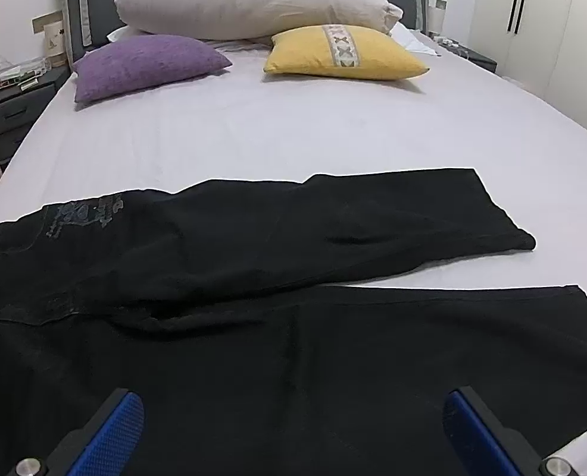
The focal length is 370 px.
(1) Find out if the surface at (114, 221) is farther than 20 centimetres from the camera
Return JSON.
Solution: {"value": true}
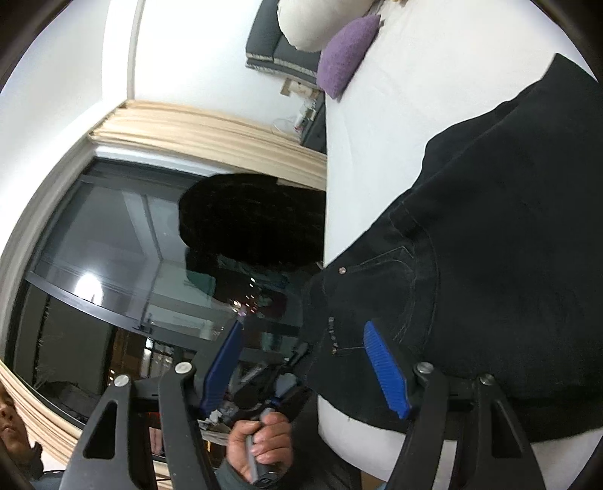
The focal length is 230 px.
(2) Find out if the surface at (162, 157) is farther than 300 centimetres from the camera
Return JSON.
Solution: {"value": false}
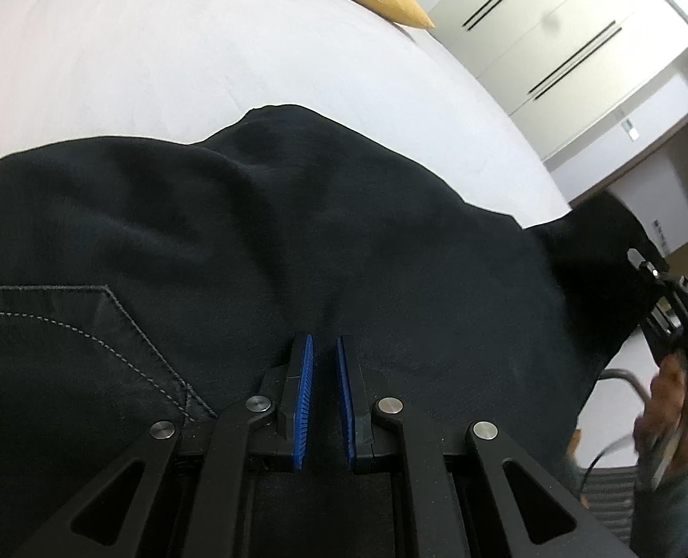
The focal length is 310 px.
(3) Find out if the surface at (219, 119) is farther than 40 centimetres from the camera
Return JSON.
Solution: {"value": false}
